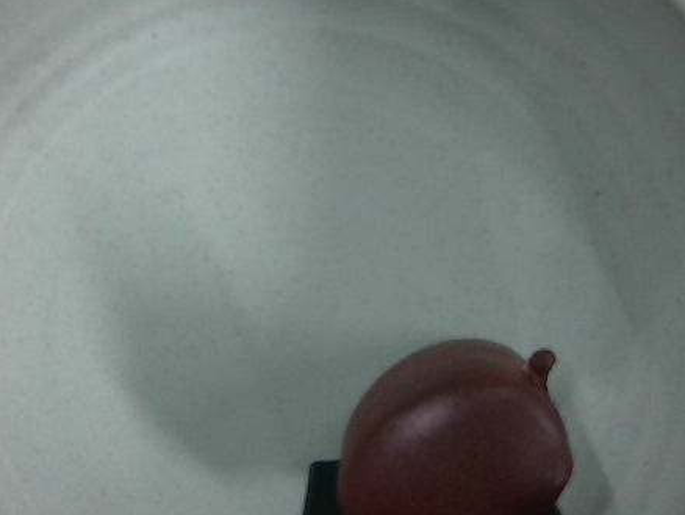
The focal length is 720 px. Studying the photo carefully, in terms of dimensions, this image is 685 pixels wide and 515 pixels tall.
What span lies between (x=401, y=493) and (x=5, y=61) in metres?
0.109

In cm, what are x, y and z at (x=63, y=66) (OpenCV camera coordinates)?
(-5.4, -3.7, 14.1)

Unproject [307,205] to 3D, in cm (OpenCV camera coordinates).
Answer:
(-0.7, -1.1, 15.1)

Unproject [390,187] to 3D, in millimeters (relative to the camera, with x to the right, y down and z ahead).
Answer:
(10, -15, 150)

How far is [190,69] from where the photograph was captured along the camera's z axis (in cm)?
14.4

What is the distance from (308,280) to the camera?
0.154 meters

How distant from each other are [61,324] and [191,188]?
0.040 m

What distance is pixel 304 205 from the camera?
151mm

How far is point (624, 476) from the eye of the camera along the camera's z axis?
0.161 meters

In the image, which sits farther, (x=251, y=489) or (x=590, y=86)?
(x=251, y=489)

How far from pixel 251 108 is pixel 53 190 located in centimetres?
4.3

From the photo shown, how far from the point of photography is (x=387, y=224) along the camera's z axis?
0.498 feet

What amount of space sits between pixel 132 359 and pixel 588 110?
0.108m

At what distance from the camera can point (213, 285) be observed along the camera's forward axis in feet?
0.504

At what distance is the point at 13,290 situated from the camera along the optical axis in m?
0.152

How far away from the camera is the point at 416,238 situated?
153 millimetres

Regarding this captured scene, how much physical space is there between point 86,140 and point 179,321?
42 mm

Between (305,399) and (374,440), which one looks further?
(305,399)

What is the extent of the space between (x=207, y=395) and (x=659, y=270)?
0.100m

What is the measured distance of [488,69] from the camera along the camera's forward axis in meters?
0.145
